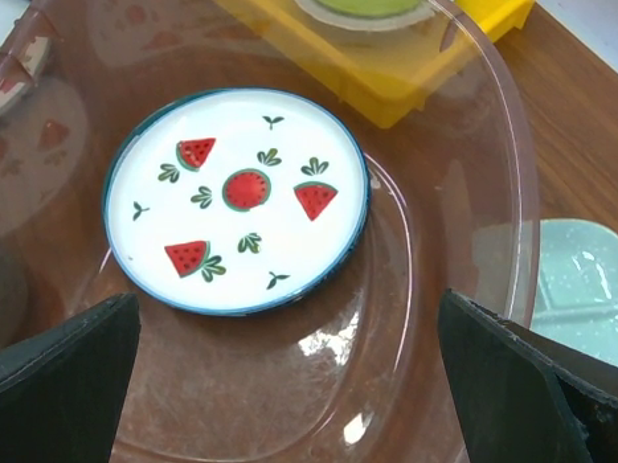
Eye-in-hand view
A string stretched from the spot at (187, 454) to the spot at (420, 368) would measure 0.176 metres.
Of the spot at (248, 110) and the spot at (187, 454), the one nearer the lens is the spot at (187, 454).
From where the picture was taken, the spot at (420, 368) is about 0.375 metres away.
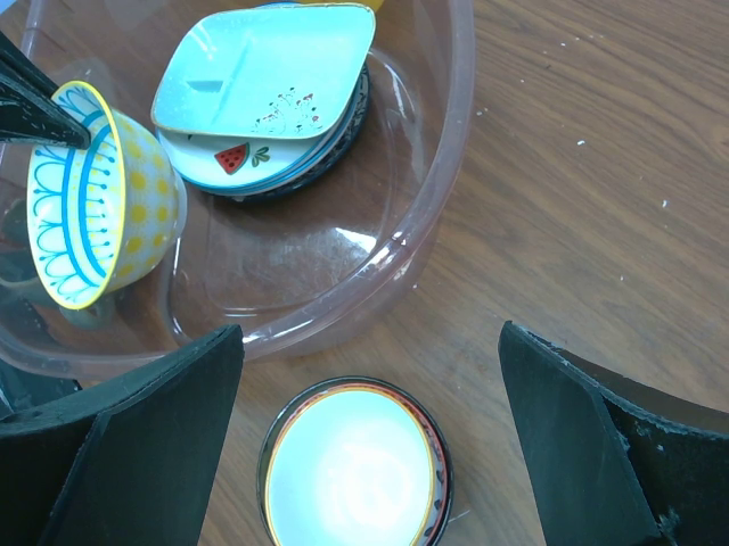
A string stretched from the spot at (43, 262) to the spot at (384, 320) would measure 0.241 metres.
Of the spot at (85, 158) and the spot at (131, 259), the one nearer the lens is the spot at (131, 259).
From where the picture was taken, the spot at (464, 247) is about 0.386 metres away.
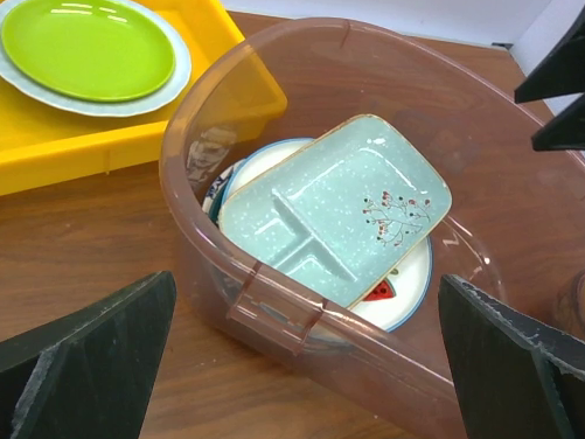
A string stretched from the spot at (89, 139) to the spot at (139, 336) would measure 0.294 metres.
Of the spot at (139, 336) and the spot at (69, 115), the one nearer the lens is the spot at (139, 336).
From where the picture was taken, the spot at (89, 139) is about 0.374 metres away.
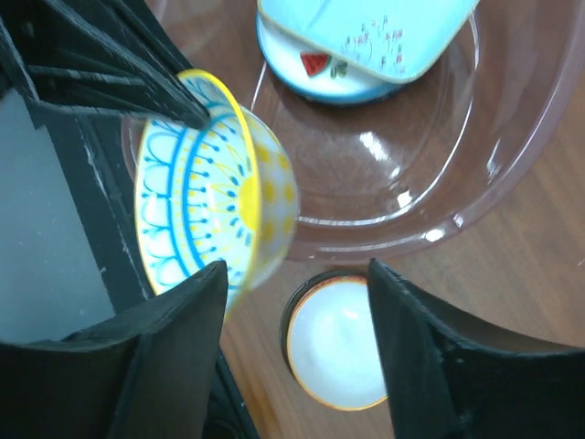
A string stretched from the spot at (116, 214) to the spot at (545, 240) would measure 0.513 metres.
Of the spot at (545, 240) and the spot at (531, 94), the one nearer the lens is the spot at (531, 94).
From where the picture was taken, the spot at (205, 144) is about 0.211 metres away.
